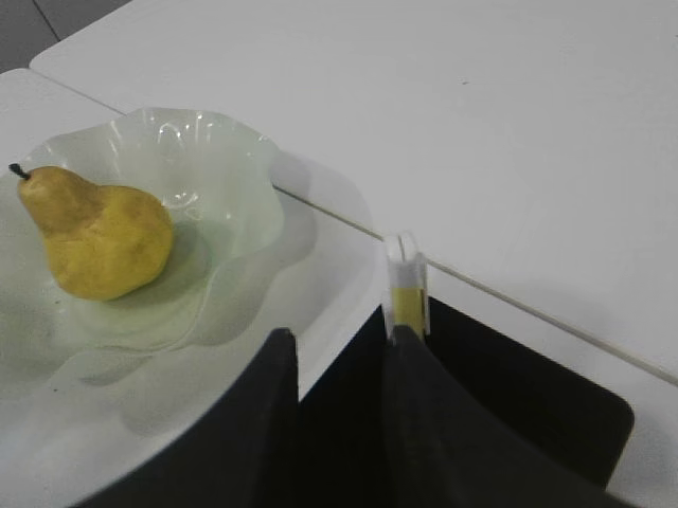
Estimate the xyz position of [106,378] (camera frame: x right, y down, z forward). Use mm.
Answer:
(-132, 81, 295)

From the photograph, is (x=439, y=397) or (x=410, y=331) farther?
(x=410, y=331)

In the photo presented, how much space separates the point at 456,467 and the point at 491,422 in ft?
0.05

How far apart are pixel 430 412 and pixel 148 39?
633 millimetres

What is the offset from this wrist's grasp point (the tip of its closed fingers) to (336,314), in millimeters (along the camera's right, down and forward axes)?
(-2, 20, 172)

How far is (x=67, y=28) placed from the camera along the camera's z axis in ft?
3.48

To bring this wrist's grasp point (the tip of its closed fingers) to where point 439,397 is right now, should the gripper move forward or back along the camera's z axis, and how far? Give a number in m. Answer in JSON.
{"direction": "back", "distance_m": 0.035}

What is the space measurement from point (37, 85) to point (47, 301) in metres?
0.36

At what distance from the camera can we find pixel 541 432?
13.6 centimetres

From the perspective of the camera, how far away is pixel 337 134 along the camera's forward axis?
40.9 centimetres

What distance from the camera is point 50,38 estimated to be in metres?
1.03

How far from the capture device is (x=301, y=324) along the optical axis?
0.29 m

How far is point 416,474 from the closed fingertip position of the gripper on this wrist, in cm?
4.1

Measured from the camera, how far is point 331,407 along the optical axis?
151mm

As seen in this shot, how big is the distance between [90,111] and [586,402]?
0.52 metres

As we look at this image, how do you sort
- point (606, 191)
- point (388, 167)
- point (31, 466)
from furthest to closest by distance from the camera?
point (388, 167) → point (606, 191) → point (31, 466)

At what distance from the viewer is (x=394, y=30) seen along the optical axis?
19.92 inches

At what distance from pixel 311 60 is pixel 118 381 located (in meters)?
0.34

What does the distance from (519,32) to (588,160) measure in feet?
0.58

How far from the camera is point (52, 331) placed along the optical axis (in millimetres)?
319

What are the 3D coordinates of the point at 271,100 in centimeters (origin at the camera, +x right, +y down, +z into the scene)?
(-6.2, -11.9, 46.4)

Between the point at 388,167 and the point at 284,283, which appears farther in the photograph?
the point at 388,167

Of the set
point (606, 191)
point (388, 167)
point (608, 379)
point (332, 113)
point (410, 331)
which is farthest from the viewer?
point (332, 113)

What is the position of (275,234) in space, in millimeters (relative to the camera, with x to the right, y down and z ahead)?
(-35, 0, 276)

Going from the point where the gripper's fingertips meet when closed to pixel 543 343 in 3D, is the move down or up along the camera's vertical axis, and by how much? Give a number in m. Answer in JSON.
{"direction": "down", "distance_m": 0.028}

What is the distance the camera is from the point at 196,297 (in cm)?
31.8
